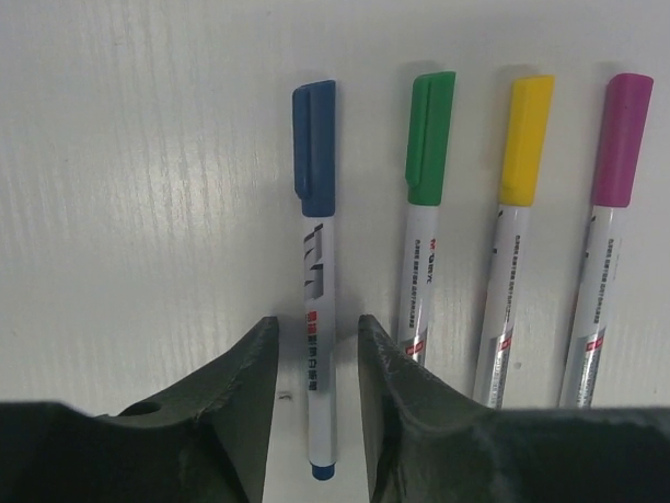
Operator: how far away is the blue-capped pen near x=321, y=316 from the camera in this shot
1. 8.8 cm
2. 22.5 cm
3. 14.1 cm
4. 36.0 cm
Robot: 3
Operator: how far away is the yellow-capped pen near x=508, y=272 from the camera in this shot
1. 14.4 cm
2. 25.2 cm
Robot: 1
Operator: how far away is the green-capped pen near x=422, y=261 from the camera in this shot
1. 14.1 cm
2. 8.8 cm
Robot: 1
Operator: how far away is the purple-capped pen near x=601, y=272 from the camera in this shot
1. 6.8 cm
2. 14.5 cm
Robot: 2
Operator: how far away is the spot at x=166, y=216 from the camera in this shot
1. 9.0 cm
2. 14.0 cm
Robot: 2
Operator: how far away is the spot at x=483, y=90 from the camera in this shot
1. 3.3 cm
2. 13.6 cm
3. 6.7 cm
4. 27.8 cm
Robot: 2
